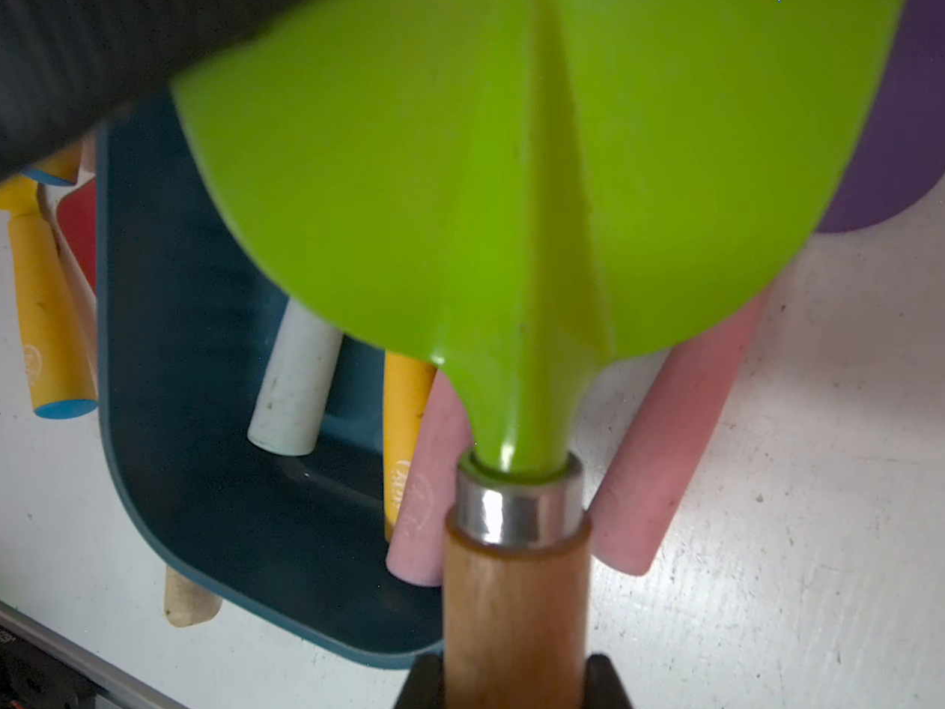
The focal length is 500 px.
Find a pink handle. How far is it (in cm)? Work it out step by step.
Pixel: (663, 447)
Endpoints: (641, 405), (710, 437)
Apparent span = sqrt((710 - 641)^2 + (437 - 405)^2) = 76 px
True span: about 2.3 cm
Distance from the camera = focal length * true span / apparent span = 500 * 2.3 / 76 = 15.1 cm
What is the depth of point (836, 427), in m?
0.166
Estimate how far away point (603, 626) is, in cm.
20.5
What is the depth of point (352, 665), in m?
0.254
